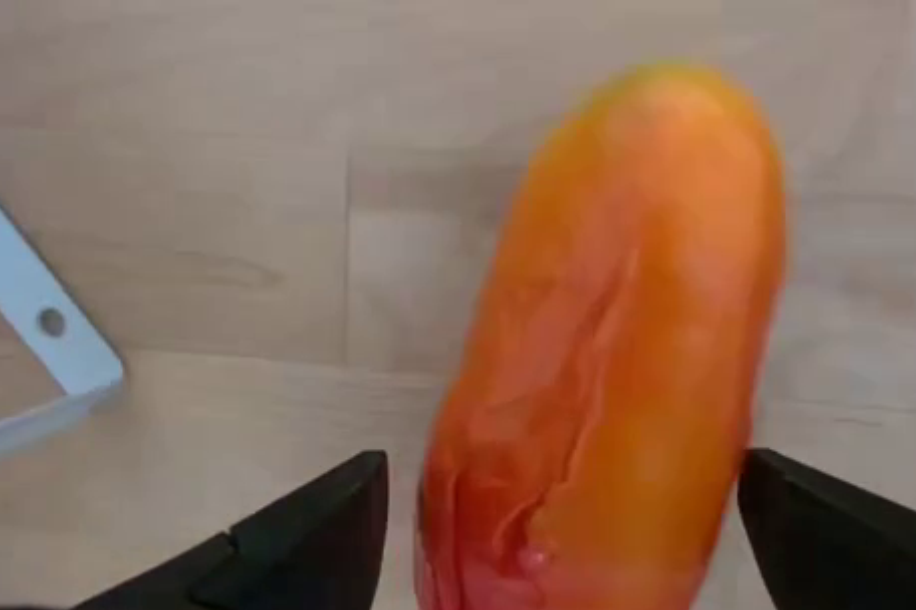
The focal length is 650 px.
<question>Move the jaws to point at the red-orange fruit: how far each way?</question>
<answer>Roughly 5 millimeters right and 20 millimeters up.</answer>
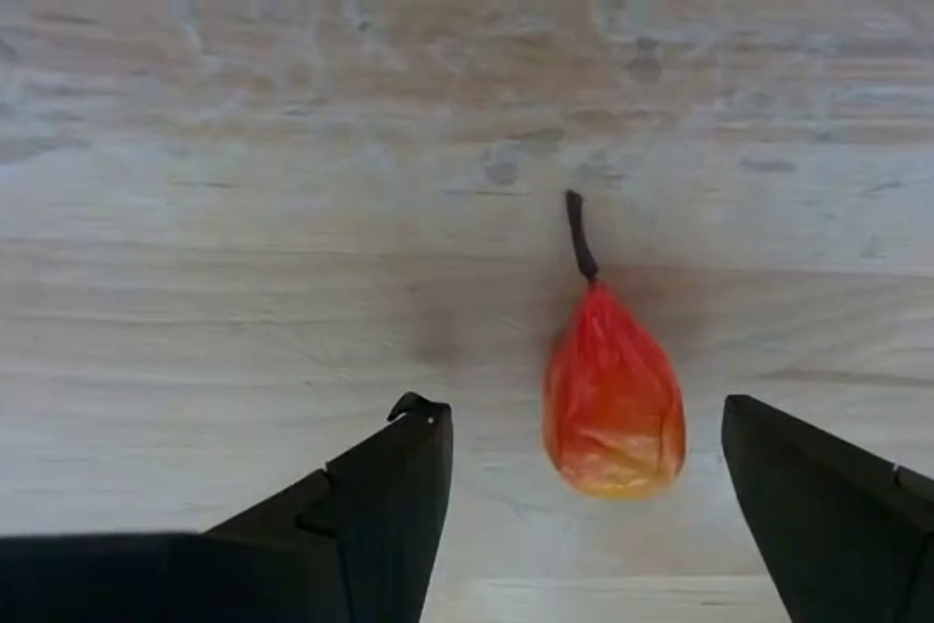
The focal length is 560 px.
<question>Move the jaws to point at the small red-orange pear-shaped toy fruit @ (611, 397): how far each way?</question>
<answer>Roughly 3 millimeters right and 12 millimeters up.</answer>
